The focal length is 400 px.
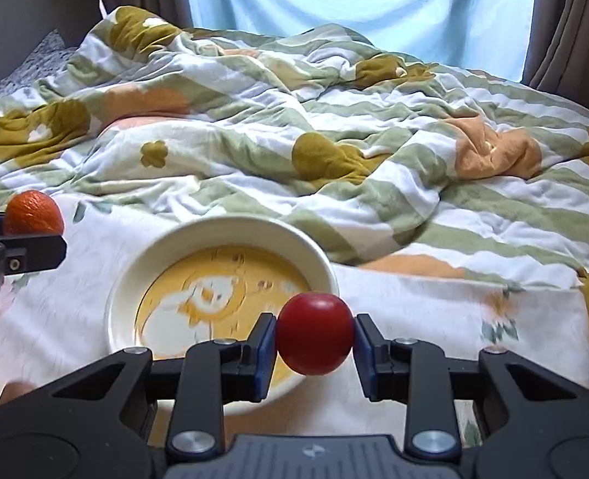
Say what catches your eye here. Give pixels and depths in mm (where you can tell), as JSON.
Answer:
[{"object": "floral cloth", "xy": [416, 305], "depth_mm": 347}, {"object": "tangerine", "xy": [32, 213]}, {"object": "small red round fruit", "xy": [315, 334], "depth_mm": 127}, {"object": "brown fruit", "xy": [16, 391]}, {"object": "rumpled striped quilt", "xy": [306, 120], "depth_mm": 819}]

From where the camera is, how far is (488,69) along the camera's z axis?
1.235m

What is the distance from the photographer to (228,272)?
1.225ft

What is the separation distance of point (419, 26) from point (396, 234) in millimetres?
985

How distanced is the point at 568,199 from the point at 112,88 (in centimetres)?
106.0

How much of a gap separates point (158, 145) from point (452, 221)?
1.923 feet

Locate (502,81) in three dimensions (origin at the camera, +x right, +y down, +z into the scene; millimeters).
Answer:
(602, -457, 1017)

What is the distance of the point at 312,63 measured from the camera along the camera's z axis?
3.415ft

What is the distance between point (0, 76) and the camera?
3.446ft

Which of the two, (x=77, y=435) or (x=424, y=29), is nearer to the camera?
(x=77, y=435)

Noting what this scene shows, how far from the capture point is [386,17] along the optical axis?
1.247 metres

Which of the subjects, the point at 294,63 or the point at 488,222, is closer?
the point at 488,222

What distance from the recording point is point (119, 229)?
43.3 cm

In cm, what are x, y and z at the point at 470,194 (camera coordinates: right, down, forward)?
(32.9, -8.3, 71.4)

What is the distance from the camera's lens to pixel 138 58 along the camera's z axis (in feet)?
3.227

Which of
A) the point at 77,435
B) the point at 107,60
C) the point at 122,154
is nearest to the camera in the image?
the point at 77,435

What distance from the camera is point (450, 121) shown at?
2.566ft

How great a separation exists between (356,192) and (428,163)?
0.560ft
